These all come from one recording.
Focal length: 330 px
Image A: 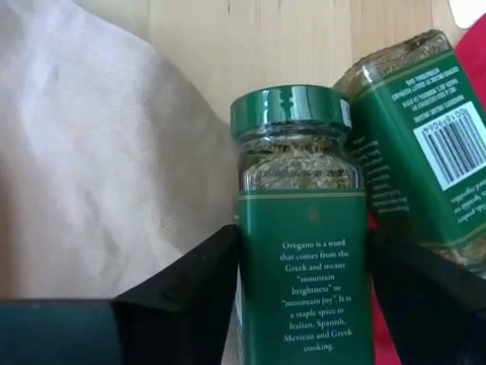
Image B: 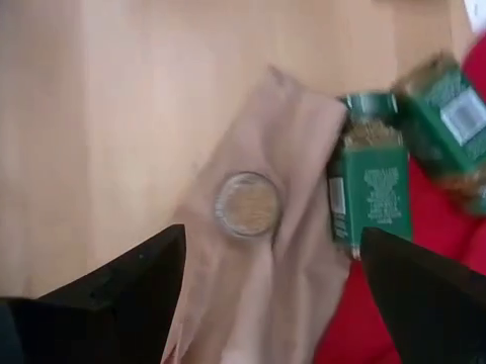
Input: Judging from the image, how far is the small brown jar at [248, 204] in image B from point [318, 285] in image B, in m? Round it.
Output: 0.08
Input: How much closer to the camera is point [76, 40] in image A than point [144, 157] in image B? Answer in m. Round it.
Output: 0.10
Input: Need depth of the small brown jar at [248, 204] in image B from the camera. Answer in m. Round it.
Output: 0.23
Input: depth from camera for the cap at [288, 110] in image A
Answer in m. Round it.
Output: 0.10
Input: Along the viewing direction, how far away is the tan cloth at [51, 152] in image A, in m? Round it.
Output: 0.13
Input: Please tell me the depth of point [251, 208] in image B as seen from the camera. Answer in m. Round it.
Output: 0.23
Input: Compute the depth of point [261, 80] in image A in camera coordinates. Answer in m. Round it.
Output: 0.15
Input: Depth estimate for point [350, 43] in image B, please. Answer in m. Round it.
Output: 0.25
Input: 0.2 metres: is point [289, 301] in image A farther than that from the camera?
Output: No.
